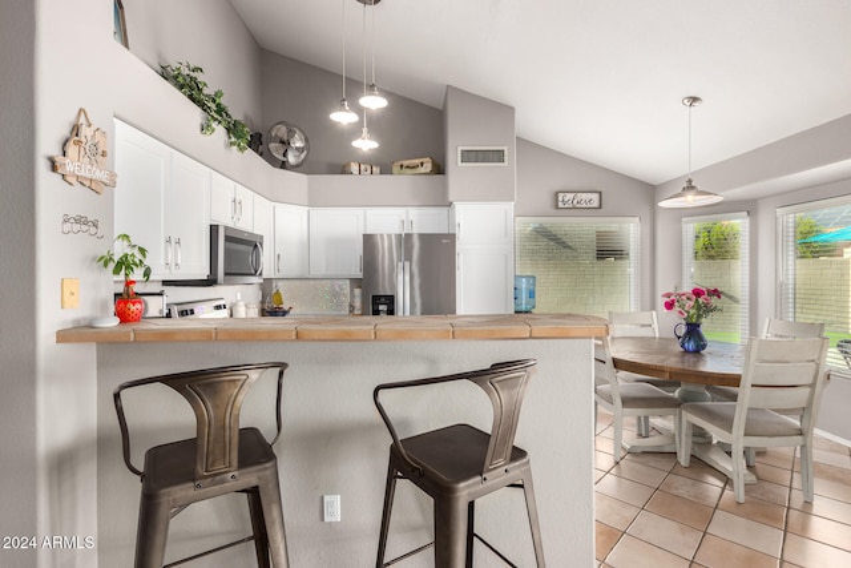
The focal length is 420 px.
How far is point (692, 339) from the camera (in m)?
2.938
